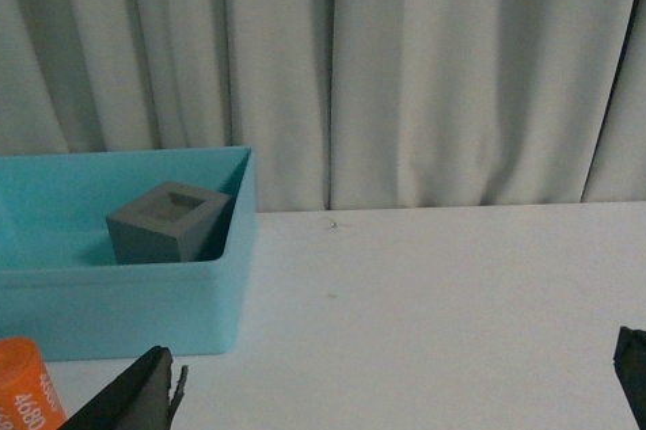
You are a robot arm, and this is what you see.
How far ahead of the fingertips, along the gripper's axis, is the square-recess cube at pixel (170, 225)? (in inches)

Approx. 14.1 inches.

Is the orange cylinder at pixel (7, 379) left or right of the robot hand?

Left.

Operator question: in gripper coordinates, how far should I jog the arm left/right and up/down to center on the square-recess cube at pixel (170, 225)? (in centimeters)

15.7 centimeters left, 17.8 centimeters down.

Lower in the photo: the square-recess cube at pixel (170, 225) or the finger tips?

The finger tips.

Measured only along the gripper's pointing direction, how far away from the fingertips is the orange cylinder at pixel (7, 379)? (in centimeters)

Approx. 17.6 centimeters.

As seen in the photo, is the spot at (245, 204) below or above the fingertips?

Above.

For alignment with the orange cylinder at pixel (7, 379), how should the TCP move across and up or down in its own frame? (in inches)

8.6 inches left, 7.4 inches down.

